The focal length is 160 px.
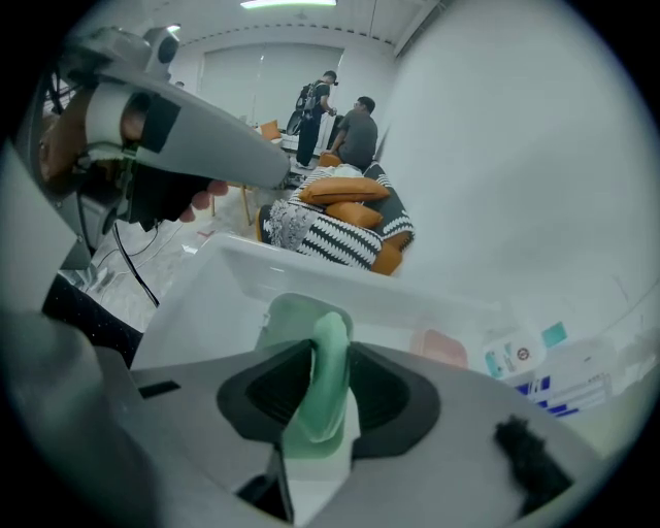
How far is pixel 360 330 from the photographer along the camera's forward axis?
0.157 m

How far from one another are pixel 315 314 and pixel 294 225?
1.700ft

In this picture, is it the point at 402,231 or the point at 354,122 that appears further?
the point at 354,122

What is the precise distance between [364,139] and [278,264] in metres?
1.863

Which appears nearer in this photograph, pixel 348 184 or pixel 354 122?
pixel 348 184

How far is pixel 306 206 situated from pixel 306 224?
0.392 m

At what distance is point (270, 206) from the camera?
60.5cm

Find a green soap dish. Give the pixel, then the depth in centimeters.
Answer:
[285, 316], 12.7 centimeters

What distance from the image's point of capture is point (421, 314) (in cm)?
17.4

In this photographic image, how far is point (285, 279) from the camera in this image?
0.152 m

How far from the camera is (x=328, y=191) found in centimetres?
87.4

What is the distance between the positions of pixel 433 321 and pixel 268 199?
6.317ft

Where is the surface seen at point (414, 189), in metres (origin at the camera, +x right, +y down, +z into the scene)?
(0.431, -0.398, 0.712)

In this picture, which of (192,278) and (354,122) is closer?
(192,278)

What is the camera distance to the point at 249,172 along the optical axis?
0.067 metres

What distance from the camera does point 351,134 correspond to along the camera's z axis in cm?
138.0

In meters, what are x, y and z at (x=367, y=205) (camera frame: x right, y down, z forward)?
(0.225, -0.373, 0.929)

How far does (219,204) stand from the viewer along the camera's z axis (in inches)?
56.43
